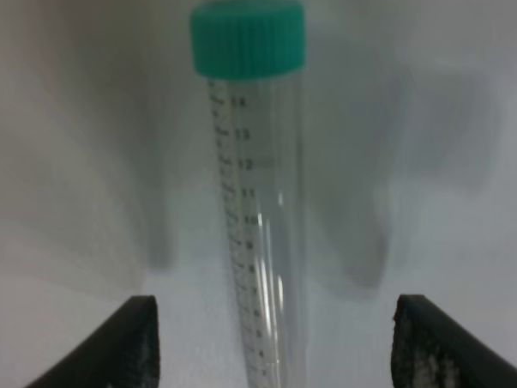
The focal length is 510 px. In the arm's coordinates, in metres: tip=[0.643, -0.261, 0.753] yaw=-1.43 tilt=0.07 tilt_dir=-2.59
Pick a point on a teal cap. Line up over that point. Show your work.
Teal cap: at (249, 37)
Going straight down, the gripper lands at: (270, 290)
Gap right in the picture ≈ -0.005 m
Gap up in the picture ≈ 0.064 m
Picture right, in the arm's axes = (cos(yaw), sin(yaw)) = (cos(-1.43), sin(-1.43)) = (0.140, -0.990)
Picture up, in the arm's axes = (-sin(yaw), cos(yaw)) = (0.990, 0.140)
Move = gap right × picture right + gap up × picture up = -0.005 × (0.140, -0.990) + 0.064 × (0.990, 0.140) = (0.063, 0.014) m
New position = tip + move = (0.643, -0.261) + (0.063, 0.014) = (0.706, -0.247) m
Length of the move = √(0.063² + 0.014²) = 0.065 m
Lined up before moving (within 0.02 m)? 0.065 ≥ 0.02, so no
